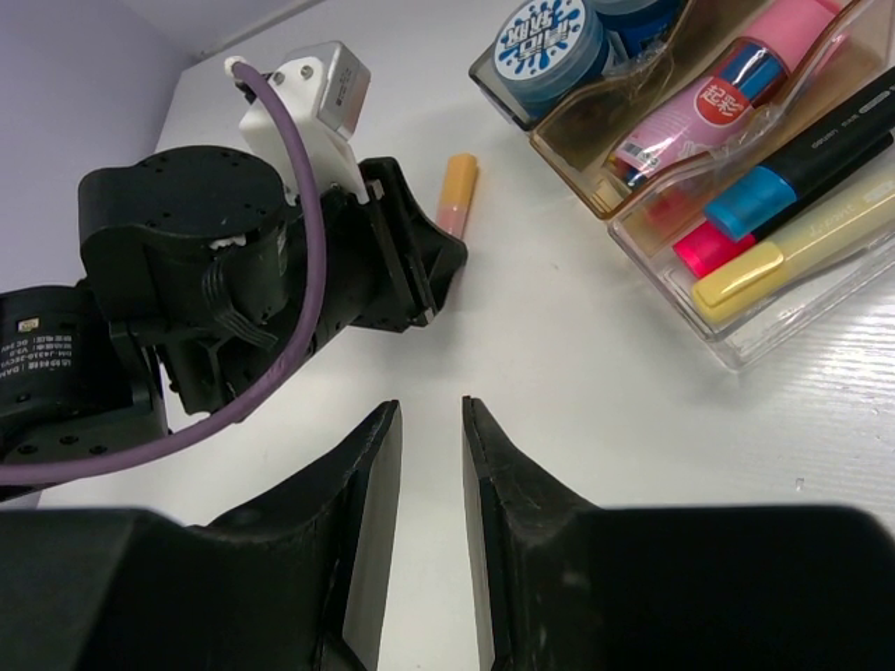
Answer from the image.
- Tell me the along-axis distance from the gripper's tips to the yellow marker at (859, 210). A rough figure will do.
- 12 centimetres
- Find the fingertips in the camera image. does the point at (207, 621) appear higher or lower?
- Lower
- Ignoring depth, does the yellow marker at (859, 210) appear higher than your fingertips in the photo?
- Yes
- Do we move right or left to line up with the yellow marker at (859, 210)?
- Right
